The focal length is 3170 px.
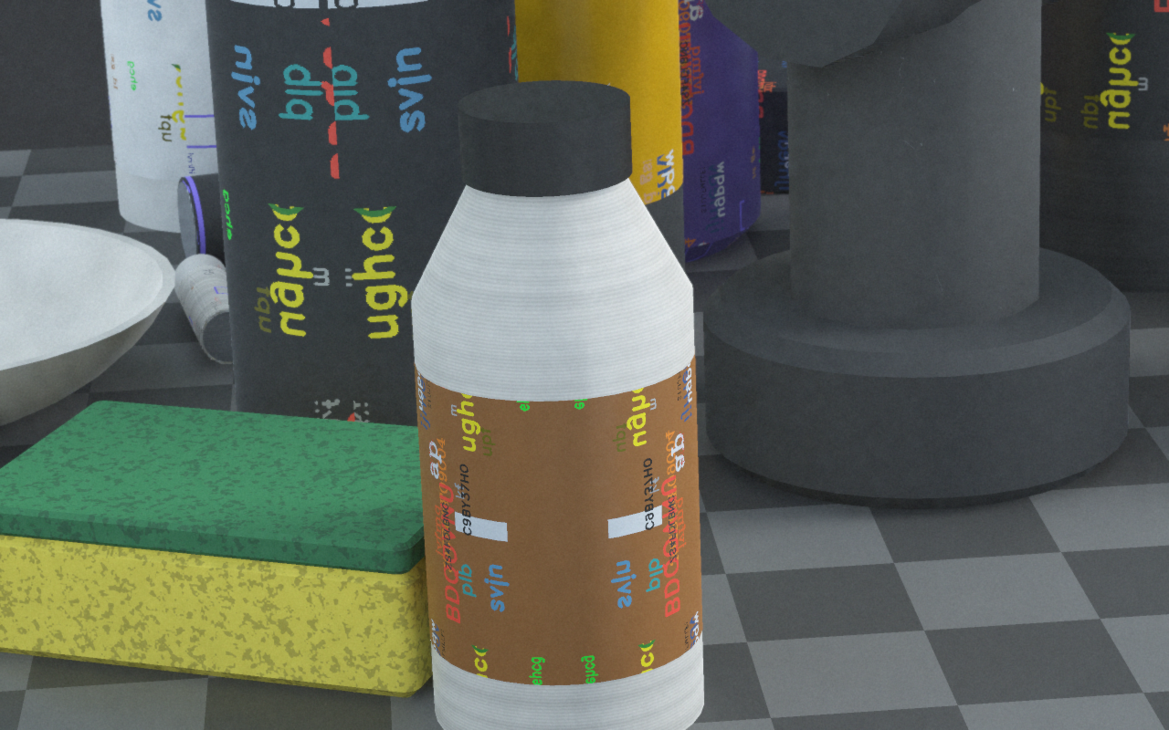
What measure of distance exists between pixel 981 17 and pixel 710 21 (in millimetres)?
176

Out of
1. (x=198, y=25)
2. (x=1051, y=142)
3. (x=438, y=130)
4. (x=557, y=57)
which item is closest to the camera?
(x=438, y=130)

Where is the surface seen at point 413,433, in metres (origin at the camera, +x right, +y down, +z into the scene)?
(-0.034, 0.014, 0.638)

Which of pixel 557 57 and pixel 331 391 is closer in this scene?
pixel 331 391

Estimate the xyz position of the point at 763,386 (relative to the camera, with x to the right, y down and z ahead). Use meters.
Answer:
(0.038, 0.005, 0.677)

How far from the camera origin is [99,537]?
1.973 ft

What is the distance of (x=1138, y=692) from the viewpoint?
583 mm

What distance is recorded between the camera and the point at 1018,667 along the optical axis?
59.5cm

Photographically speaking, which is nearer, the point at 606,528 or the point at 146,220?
the point at 606,528

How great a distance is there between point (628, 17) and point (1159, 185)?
0.495 feet

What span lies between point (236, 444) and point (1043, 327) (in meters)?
0.17

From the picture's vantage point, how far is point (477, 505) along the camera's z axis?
0.55 m

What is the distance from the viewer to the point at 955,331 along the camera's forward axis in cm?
67.4

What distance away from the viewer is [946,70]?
65.9 cm

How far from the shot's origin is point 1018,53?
2.186 feet

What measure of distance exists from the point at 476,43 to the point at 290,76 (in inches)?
1.55

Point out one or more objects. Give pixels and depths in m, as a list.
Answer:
- battery (206, 304): 0.785 m
- sponge (220, 547): 0.593 m

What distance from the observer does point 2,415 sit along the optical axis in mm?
719
